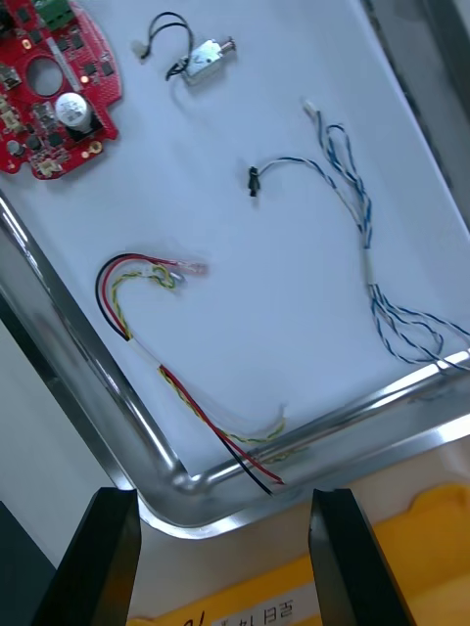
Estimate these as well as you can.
Question: What's the depth of point (270, 346) in this frame, in inches? Answer in a sentence.
Answer: The distance between the lens and point (270, 346) is 8.9 inches.

Question: From this vantage point, how far off is point (226, 115), in inches? Answer in a sentence.
Answer: The distance from the camera to point (226, 115) is 7.9 inches.

Question: please estimate depth for point (415, 335)
(Unit: inches) Answer in a sentence.
Answer: Point (415, 335) lies at roughly 8.5 inches from the camera.

